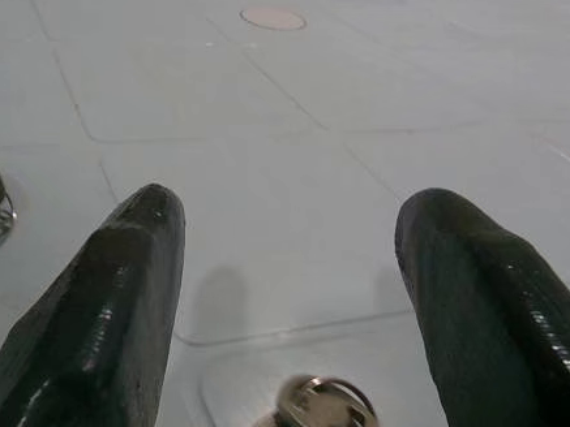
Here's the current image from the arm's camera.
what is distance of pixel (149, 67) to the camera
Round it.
About 10 in
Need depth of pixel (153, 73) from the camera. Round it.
About 10 in
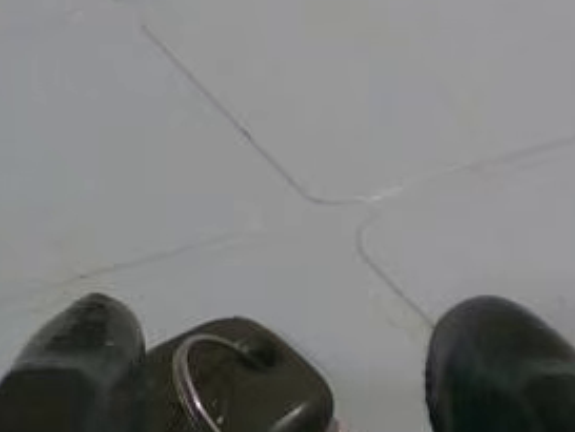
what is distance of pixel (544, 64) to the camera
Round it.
About 8 in
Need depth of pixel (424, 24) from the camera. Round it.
About 9 in
